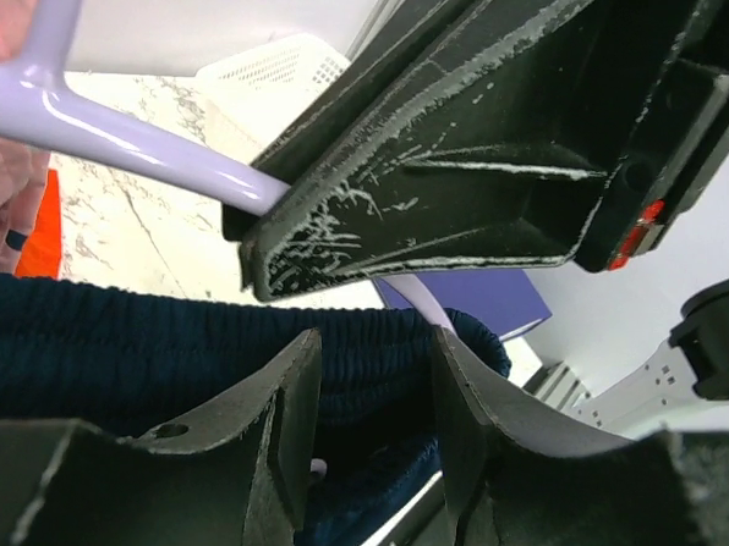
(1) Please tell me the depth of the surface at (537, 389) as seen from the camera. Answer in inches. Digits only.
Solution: 32.0
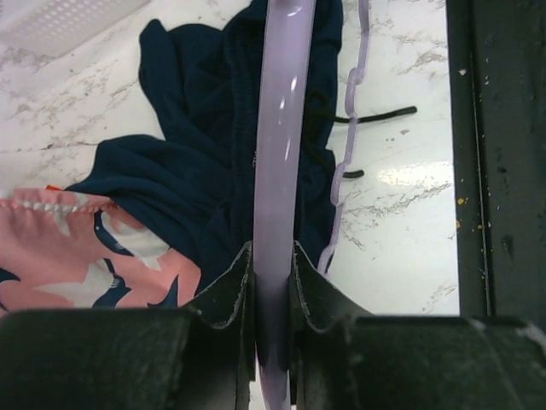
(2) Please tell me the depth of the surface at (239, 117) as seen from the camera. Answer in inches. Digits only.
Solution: 12.3
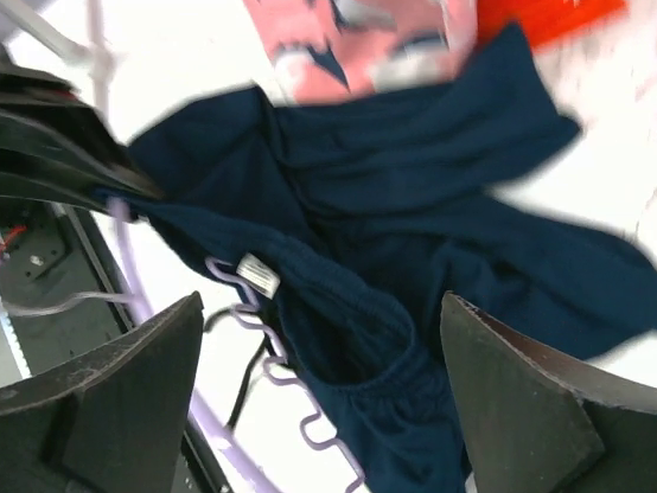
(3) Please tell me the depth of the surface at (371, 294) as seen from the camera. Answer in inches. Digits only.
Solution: 13.1
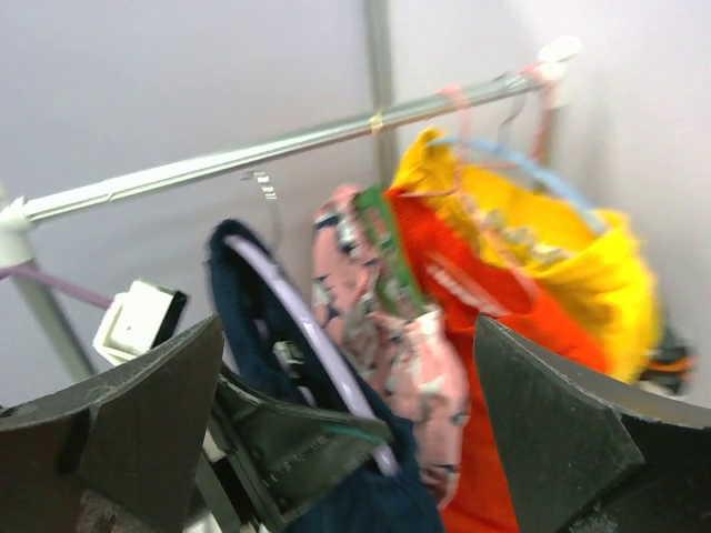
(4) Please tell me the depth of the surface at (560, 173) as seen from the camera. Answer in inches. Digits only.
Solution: 23.2
